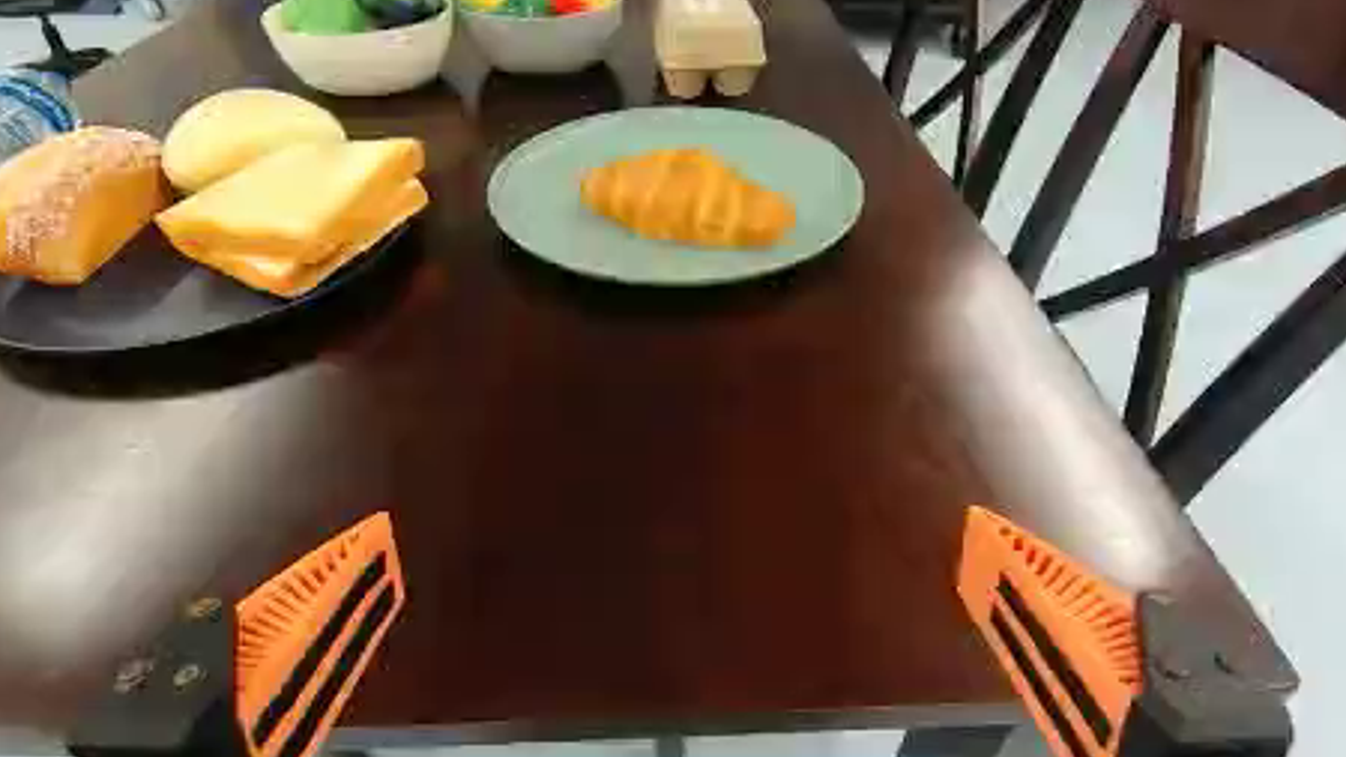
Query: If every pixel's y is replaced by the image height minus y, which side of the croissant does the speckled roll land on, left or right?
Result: left
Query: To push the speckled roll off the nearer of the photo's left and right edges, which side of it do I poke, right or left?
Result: right
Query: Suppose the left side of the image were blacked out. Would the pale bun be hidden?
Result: yes
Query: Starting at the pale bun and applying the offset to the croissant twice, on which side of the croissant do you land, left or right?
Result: right
